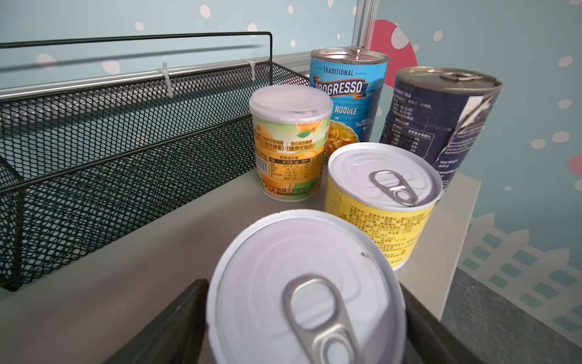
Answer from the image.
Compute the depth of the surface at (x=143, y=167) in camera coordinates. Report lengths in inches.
about 6.9in

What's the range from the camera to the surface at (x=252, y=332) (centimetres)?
about 6.8cm

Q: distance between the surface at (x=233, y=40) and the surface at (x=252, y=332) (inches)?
about 16.1in

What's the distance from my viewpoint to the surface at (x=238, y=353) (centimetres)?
about 6.4cm

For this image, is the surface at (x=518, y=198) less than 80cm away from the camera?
yes

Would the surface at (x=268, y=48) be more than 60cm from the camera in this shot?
no

